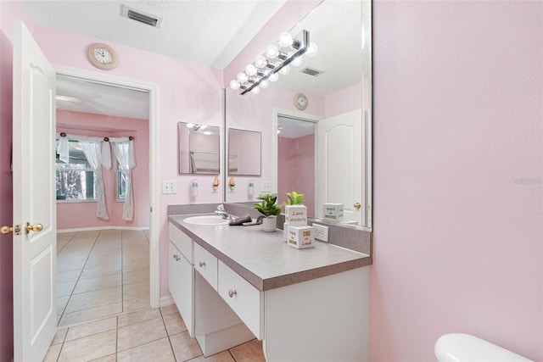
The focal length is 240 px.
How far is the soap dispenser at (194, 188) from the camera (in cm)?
235.0
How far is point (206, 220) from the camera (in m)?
2.084
